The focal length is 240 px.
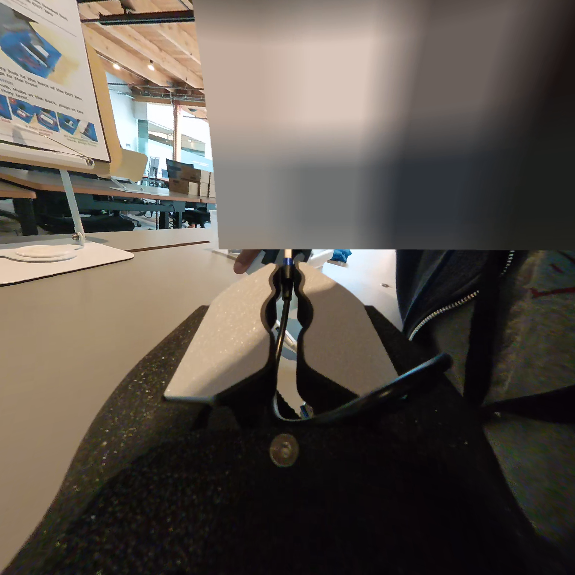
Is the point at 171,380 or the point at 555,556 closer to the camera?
the point at 171,380

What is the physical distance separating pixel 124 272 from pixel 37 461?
12.90 inches

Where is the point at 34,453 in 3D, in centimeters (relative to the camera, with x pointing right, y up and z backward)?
(-15.3, -10.1, -14.6)

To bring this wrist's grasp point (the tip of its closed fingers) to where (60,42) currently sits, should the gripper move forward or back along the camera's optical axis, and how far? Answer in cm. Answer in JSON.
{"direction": "forward", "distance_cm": 26.6}

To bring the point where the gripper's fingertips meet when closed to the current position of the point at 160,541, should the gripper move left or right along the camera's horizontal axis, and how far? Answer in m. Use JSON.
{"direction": "left", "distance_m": 0.019}

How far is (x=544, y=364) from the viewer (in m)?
0.107

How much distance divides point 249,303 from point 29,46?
613 millimetres

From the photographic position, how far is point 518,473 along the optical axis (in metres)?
0.162

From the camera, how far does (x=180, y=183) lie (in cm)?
259.5

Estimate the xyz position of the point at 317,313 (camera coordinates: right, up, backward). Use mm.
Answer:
(11, -10, -90)

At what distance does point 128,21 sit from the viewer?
3.769 m

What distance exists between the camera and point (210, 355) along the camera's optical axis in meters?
0.074

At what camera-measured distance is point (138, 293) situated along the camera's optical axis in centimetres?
35.6

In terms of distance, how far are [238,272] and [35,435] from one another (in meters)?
0.208

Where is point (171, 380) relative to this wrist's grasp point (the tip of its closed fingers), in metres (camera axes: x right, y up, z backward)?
(-0.031, -0.037, 0.076)

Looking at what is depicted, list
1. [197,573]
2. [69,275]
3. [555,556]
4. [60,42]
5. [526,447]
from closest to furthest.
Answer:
[197,573], [526,447], [555,556], [69,275], [60,42]

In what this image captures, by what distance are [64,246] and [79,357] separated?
1.127 feet

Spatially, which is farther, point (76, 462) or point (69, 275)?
point (69, 275)

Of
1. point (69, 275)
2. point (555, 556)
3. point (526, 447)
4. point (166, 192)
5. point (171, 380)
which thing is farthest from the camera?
point (166, 192)

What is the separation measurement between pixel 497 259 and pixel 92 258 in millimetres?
559

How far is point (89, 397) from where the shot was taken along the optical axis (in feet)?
0.617

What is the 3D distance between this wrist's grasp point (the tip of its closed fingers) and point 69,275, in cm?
39.9

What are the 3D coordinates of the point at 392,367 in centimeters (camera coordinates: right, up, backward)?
(3.1, -2.3, -7.0)

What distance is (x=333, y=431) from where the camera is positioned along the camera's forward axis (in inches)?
2.06

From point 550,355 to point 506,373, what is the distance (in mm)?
20

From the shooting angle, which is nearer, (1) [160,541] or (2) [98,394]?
(1) [160,541]

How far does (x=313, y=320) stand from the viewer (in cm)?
8.6
